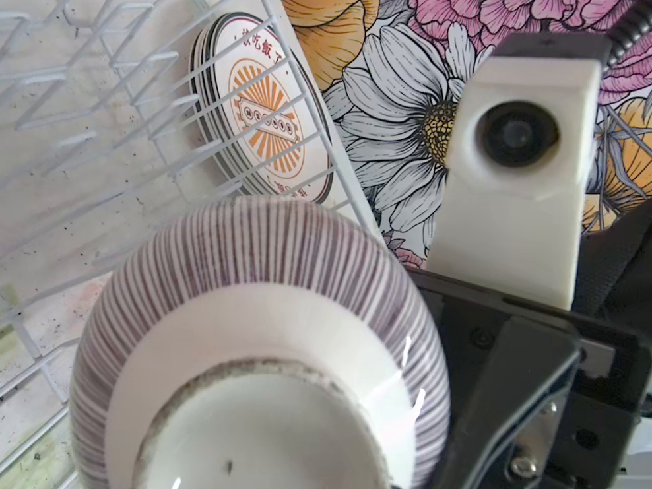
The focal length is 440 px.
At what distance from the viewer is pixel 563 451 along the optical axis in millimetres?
165

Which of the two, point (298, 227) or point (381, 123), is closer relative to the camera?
point (298, 227)

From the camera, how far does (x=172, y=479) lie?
0.276 feet

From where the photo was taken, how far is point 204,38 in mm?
363

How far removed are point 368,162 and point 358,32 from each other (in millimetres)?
170

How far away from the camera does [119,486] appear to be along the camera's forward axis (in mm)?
92

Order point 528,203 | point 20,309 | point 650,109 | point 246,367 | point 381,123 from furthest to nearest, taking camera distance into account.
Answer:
point 381,123
point 650,109
point 20,309
point 528,203
point 246,367

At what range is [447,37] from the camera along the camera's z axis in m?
0.610

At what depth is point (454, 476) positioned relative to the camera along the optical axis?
112mm

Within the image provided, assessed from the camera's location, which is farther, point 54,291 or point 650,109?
point 650,109

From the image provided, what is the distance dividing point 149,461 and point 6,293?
0.611 ft

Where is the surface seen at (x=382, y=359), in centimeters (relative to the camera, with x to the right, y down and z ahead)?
(1.2, 2.5, 10.5)

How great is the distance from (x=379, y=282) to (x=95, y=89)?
0.277 m

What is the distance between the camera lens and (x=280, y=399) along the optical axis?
0.088 m

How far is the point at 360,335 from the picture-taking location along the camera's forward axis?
104mm

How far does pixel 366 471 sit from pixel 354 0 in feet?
2.102

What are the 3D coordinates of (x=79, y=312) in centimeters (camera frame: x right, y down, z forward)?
(-14.6, 3.7, 24.1)

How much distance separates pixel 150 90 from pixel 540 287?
306 millimetres

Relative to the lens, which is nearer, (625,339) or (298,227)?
(298,227)

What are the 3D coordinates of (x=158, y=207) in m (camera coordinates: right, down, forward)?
(-0.126, -0.026, 0.317)

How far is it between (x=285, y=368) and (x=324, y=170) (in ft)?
1.345

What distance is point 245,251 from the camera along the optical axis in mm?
105

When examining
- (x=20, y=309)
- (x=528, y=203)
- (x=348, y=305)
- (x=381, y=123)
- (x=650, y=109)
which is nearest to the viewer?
(x=348, y=305)
